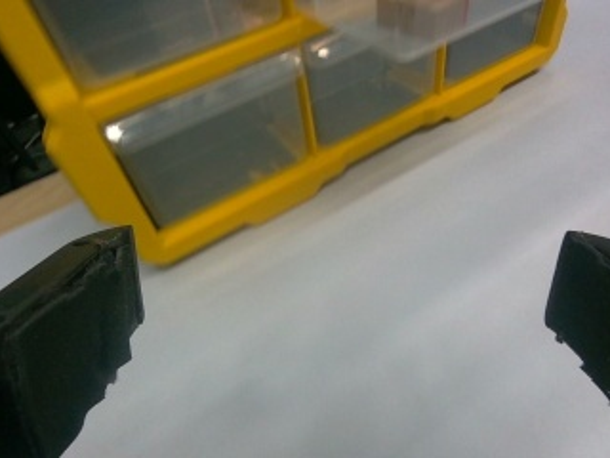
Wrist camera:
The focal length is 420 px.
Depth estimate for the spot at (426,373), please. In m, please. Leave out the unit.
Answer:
0.208
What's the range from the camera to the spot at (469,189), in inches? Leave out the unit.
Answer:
11.5
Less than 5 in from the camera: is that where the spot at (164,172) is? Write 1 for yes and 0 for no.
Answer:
0
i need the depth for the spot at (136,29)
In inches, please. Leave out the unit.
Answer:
7.7
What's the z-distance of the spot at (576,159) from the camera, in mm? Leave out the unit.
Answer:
295
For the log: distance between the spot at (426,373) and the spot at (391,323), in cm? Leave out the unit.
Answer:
3.2
